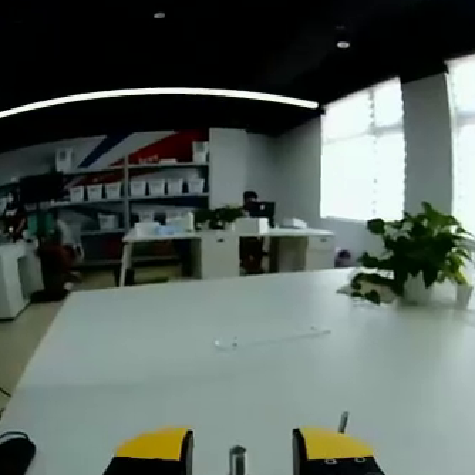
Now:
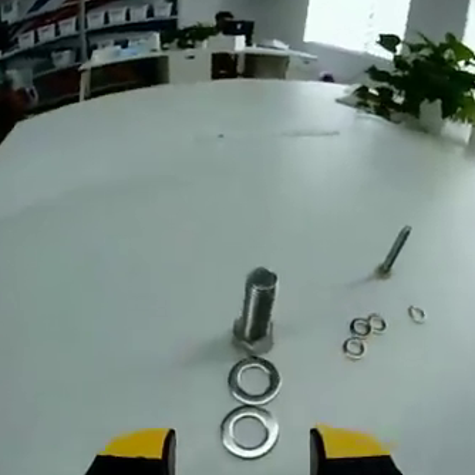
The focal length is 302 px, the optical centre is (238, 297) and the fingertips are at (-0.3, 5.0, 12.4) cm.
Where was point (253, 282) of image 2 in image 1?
[233, 452]
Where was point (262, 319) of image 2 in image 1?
[240, 473]
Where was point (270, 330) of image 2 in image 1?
out of view
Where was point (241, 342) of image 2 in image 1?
out of view
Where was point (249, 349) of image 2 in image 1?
out of view
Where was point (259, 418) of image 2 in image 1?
out of view
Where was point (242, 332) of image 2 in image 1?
out of view
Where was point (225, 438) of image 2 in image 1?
out of view
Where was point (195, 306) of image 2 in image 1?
[204, 466]
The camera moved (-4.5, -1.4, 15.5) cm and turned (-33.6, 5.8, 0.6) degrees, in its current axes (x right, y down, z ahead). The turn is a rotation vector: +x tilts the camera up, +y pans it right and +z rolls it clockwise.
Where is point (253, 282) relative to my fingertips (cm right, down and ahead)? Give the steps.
In image 1: (233, 452)
Lens distortion: large, but it has little effect on this depth
With the camera's turn undone = (233, 452) rotated by (33.6, -5.8, -0.6) degrees = (204, 263)
Disparity in x = 204 - 253 = -49 px
Pixels from centre = 204 - 238 = -34 px
Depth = (focal length * move right - pixels from centre * move ahead) / disparity = (302 * (-4.5) - (-34) * 15.5) / (-49) = (-1359 - (-527)) / (-49) = -832 / (-49) = 17.0 cm
Right of the camera = (x - centre x) * depth / focal length = (253 - 238) * 17.0 / 302 = 0.8 cm
Down from the camera = (y - centre y) * depth / focal length = (282 - 297) * 17.0 / 302 = -0.8 cm
Offset = (right, down, depth) - fingertips = (0.8, -0.8, 17.0) - (-0.3, 5.0, 12.4) = (1.1, -5.8, 4.6) cm
Between the fingers? no
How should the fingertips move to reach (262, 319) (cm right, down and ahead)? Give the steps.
In image 1: (240, 473)
Lens distortion: large, but it has little effect on this depth
With the camera's turn undone = (240, 473) rotated by (33.6, -5.8, -0.6) degrees = (211, 280)
Disparity in x = 211 - 262 = -51 px
Pixels from centre = 211 - 238 = -27 px
Depth = (focal length * move right - pixels from centre * move ahead) / disparity = (302 * (-4.5) - (-27) * 15.5) / (-51) = (-1359 - (-418.5)) / (-51) = -940.5 / (-51) = 18.4 cm
Right of the camera = (x - centre x) * depth / focal length = (262 - 238) * 18.4 / 302 = 1.5 cm
Down from the camera = (y - centre y) * depth / focal length = (319 - 297) * 18.4 / 302 = 1.3 cm
Offset = (right, down, depth) - fingertips = (1.5, 1.3, 18.4) - (-0.3, 5.0, 12.4) = (1.8, -3.7, 6.0) cm
Between the fingers? no
